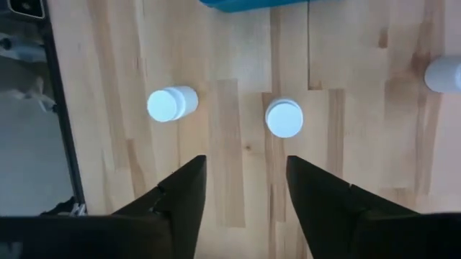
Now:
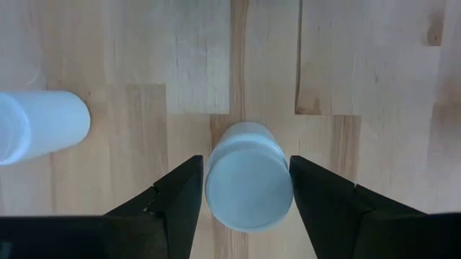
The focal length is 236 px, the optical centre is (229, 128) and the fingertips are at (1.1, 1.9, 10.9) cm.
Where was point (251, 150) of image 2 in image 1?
[285, 104]
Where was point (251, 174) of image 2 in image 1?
[287, 114]
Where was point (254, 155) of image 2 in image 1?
[287, 105]
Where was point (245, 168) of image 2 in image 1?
[284, 112]
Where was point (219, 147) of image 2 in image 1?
[269, 107]
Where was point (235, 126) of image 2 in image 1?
[276, 98]
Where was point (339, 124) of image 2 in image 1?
[333, 94]
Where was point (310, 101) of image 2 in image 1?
[316, 82]
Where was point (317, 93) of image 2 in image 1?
[320, 78]
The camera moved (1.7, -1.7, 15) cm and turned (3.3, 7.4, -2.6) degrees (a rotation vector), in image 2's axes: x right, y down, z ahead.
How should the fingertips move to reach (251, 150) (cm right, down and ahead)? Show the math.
Match in image 1: (285, 104)
Lens distortion: small
With the camera's turn undone = (285, 104) rotated by (-3.3, -7.4, 2.6) degrees = (254, 120)
Shift in y = 120 - 150 = -30 px
Pixels from centre = 120 - 128 = -8 px
Depth = (focal length × move down - pixels from centre × move ahead) / shift = (236 × (-1.7) - (-8) × 15) / (-30) = (-401.2 - (-120)) / (-30) = -281.2 / (-30) = 9.4 cm
Right of the camera = (x - centre x) × depth / focal length = (251 - 229) × 9.4 / 236 = 0.9 cm
Down from the camera = (y - centre y) × depth / focal length = (150 - 128) × 9.4 / 236 = 0.9 cm
From the fingertips = (right, down, depth) - fingertips = (0.9, 0.9, 9.4) - (1.1, 1.9, 10.9) = (-0.2, -1.0, -1.5) cm
Is that point where the fingertips would close? maybe
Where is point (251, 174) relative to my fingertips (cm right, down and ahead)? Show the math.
Match in image 1: (287, 114)
Lens distortion: small
With the camera's turn undone = (287, 114) rotated by (-3.3, -7.4, 2.6) degrees = (256, 130)
Shift in y = 130 - 174 = -44 px
Pixels from centre = 130 - 128 = 2 px
Depth = (focal length × move down - pixels from centre × move ahead) / shift = (236 × (-1.7) - 2 × 15) / (-44) = (-401.2 - 30) / (-44) = -431.2 / (-44) = 9.8 cm
Right of the camera = (x - centre x) × depth / focal length = (251 - 229) × 9.8 / 236 = 0.9 cm
Down from the camera = (y - centre y) × depth / focal length = (174 - 128) × 9.8 / 236 = 1.9 cm
From the fingertips = (right, down, depth) - fingertips = (0.9, 1.9, 9.8) - (1.1, 1.9, 10.9) = (-0.2, 0.0, -1.1) cm
Is that point where the fingertips would close? yes
